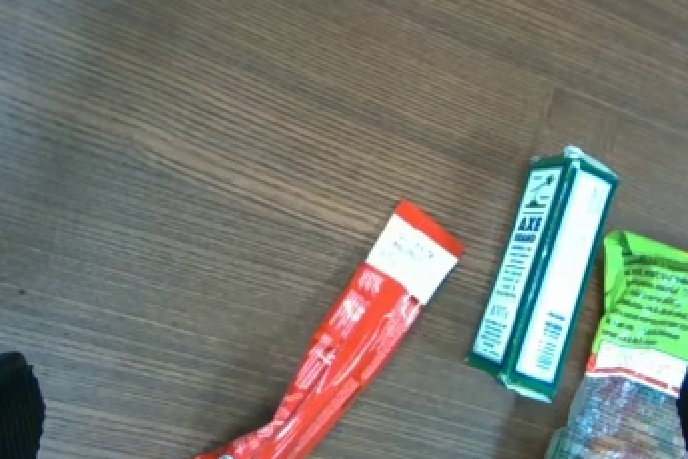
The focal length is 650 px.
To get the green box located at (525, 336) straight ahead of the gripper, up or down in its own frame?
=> down
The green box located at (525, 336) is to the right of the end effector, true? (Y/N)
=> Y.
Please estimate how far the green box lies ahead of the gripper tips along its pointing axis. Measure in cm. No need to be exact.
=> 12
